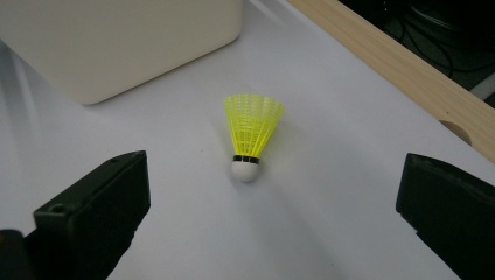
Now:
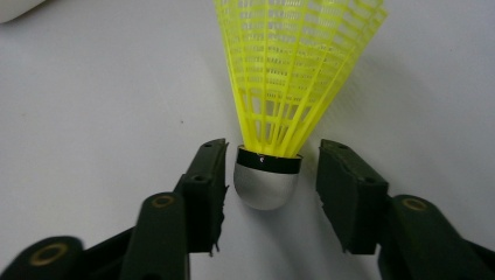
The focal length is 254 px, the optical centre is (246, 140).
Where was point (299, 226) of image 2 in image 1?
[260, 191]
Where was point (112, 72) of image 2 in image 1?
[161, 129]
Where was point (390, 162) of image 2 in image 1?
[294, 162]
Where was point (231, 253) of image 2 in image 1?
[231, 205]
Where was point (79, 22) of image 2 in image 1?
[138, 104]
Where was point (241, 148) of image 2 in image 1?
[235, 155]
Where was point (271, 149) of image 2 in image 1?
[248, 154]
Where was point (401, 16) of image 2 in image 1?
[294, 106]
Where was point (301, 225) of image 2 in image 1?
[261, 190]
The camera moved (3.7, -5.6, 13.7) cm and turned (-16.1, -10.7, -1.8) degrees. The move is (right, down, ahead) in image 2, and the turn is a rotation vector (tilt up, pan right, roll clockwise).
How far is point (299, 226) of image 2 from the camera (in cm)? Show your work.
Match in image 1: (260, 191)
Lens distortion: small
With the camera's turn undone = (260, 191) rotated by (16.1, 10.7, 1.8) degrees = (308, 120)
Parallax in y = 120 - 226 = -106 px
Pixels from centre = 120 - 140 = -20 px
Depth = (focal length * move down - pixels from centre * move ahead) / parallax = (254 * (-5.6) - (-20) * 13.7) / (-106) = (-1422.4 - (-274)) / (-106) = -1148.4 / (-106) = 10.8 cm
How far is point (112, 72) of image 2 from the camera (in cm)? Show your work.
Match in image 1: (161, 129)
Lens distortion: small
With the camera's turn undone = (161, 129) rotated by (16.1, 10.7, 1.8) degrees = (210, 55)
Parallax in x = 210 - 112 = 98 px
Pixels from centre = 210 - 246 = -36 px
Depth = (focal length * move right - pixels from centre * move ahead) / parallax = (254 * 3.7 - (-36) * 13.7) / 98 = (939.8 - (-493.2)) / 98 = 1433 / 98 = 14.6 cm
